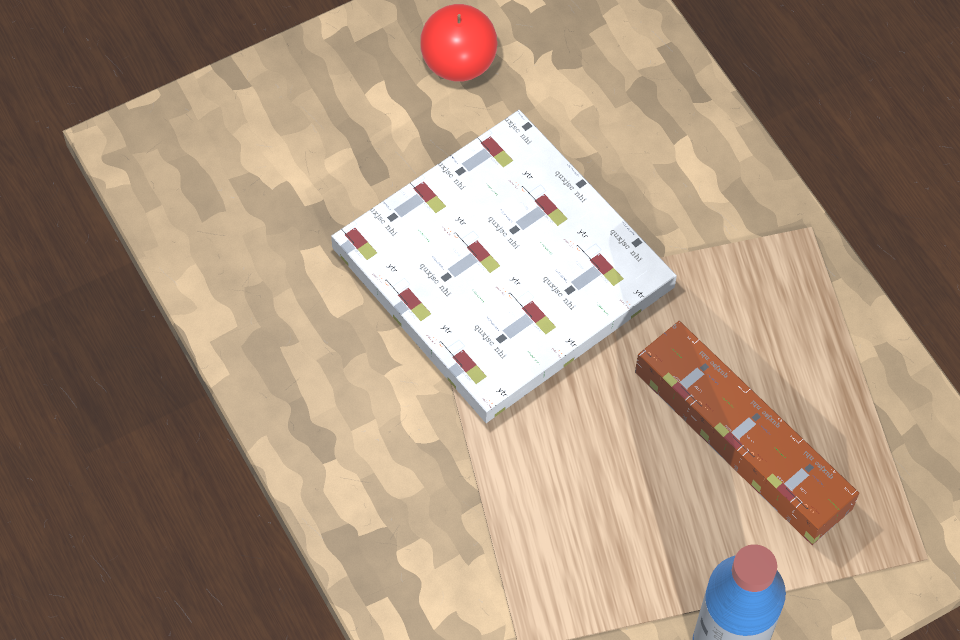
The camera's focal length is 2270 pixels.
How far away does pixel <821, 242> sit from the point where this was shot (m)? Along the camera's viewing axis, pixel <821, 242> is 1.87 m out.
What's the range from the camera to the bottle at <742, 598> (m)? The camera is separated from the bottle at <742, 598> by 1.58 m.
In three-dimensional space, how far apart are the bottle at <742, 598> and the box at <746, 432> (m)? The actual distance between the bottle at <742, 598> and the box at <746, 432> is close to 0.20 m.
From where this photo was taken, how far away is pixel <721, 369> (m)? Relative to the camera, pixel <721, 369> sits at a depth of 1.77 m.
